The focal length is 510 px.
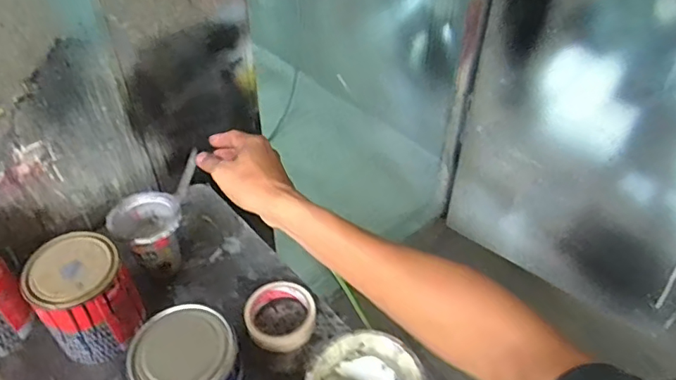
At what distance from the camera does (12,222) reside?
2.473 ft

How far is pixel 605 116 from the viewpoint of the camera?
118.7 centimetres

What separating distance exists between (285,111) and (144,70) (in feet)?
4.97

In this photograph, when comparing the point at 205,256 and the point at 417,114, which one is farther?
the point at 417,114

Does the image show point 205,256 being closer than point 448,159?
Yes

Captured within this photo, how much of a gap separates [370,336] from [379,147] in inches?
63.61

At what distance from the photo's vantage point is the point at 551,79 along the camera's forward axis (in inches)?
48.70

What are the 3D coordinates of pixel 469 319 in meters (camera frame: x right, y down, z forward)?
(0.100, 0.099, 0.388)

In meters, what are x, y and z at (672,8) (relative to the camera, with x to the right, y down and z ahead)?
(0.638, -0.348, 0.973)

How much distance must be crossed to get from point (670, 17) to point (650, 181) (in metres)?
0.39

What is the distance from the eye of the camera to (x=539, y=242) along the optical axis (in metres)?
1.54

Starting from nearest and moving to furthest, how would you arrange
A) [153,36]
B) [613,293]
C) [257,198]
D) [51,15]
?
1. [257,198]
2. [51,15]
3. [153,36]
4. [613,293]

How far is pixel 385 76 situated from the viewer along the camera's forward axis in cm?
205.8

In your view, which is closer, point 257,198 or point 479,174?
point 257,198

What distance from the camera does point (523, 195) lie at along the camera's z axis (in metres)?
1.50

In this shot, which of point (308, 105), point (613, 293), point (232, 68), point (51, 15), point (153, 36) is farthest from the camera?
point (308, 105)

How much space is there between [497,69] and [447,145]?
0.36m

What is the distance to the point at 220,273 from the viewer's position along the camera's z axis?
75.8cm

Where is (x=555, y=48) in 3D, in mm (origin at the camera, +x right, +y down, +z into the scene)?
(506, -330, 1183)

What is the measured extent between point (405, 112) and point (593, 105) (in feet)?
3.07

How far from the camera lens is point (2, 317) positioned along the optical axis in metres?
0.64

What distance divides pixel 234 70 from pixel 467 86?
789 mm

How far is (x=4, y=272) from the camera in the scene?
24.79 inches
